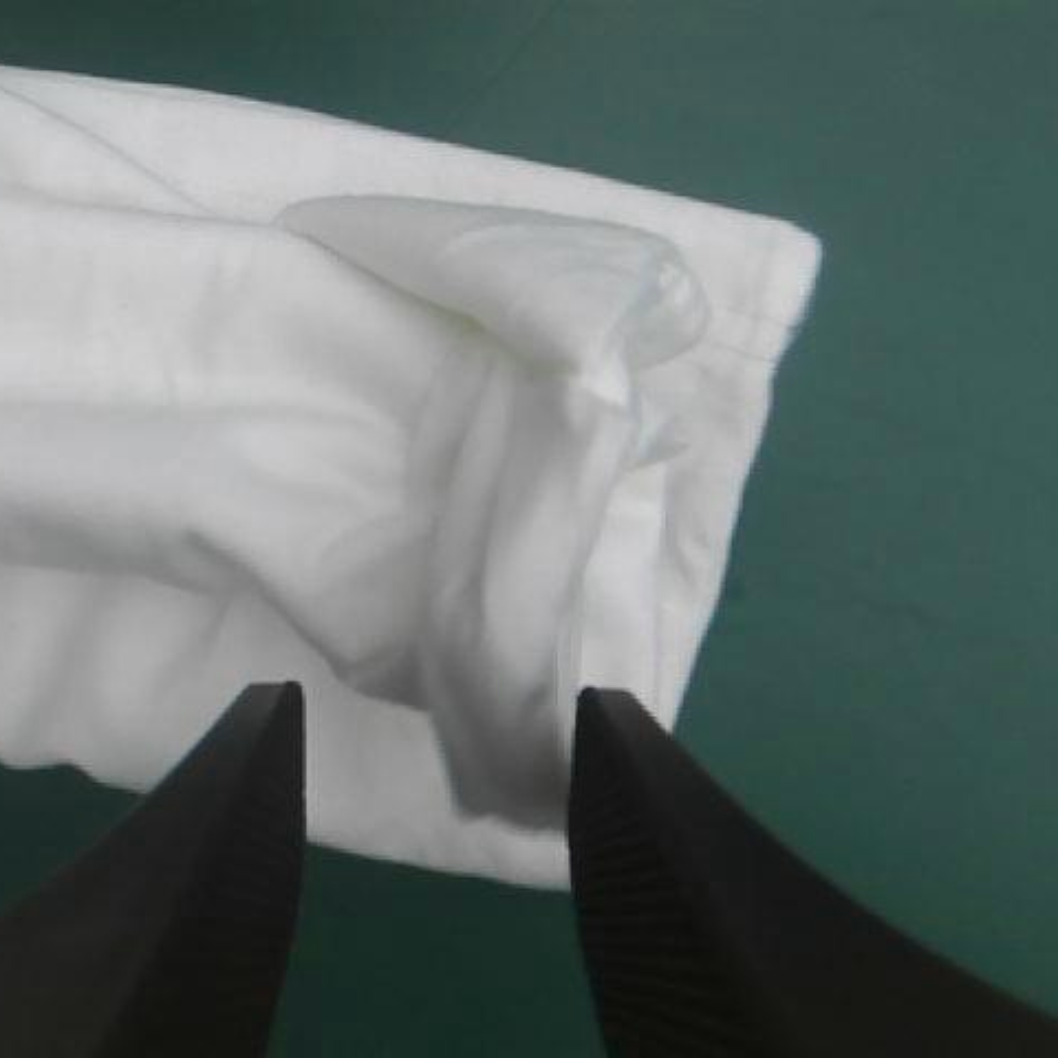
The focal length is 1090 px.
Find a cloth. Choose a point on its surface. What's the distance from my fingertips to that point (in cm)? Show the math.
Where the fingertips would meet: pixel (437, 764), depth ≈ 12.2 cm
Cloth: pixel (142, 397), depth ≈ 19.0 cm
Forward = object depth − fingertip depth = 19.0 − 12.2 = 6.8 cm
Right of the fingertips ≈ -5.1 cm
Down from the fingertips ≈ -4.6 cm
Straight-line distance = √(forward² + right² + down²) = √(6.8² + (-5.1)² + (-4.6)²) = 9.7 cm
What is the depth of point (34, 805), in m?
0.238
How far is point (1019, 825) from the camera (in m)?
0.219
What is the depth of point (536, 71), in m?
0.200
